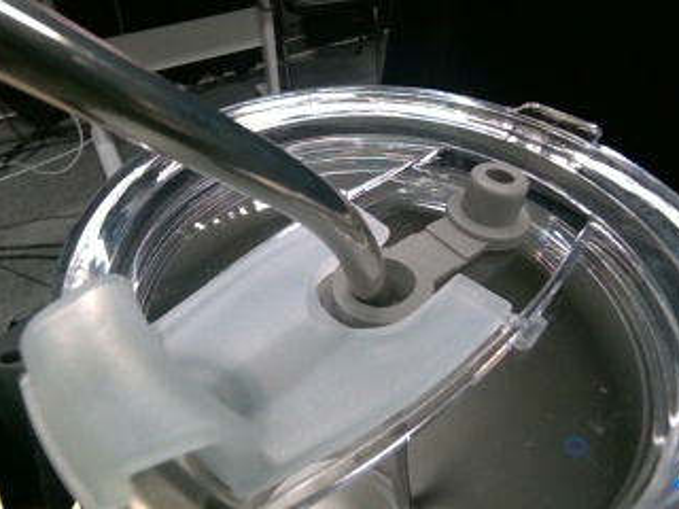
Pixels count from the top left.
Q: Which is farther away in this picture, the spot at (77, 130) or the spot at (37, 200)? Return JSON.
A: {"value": "spot at (77, 130)"}
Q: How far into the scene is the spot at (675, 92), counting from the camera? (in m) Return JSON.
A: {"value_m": 0.79}
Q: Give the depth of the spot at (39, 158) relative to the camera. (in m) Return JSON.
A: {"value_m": 1.75}
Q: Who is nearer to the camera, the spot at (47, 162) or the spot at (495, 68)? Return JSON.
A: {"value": "spot at (495, 68)"}
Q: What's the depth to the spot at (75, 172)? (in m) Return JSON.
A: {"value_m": 1.68}
